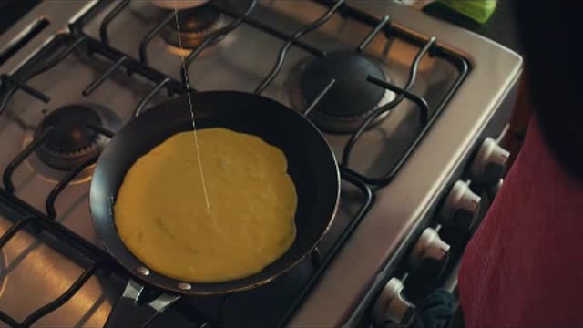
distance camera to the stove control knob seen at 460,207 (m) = 1.25
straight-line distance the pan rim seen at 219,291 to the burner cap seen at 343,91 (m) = 0.28
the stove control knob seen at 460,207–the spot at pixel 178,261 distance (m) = 0.30
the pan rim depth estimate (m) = 1.13
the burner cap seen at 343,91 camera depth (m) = 1.29
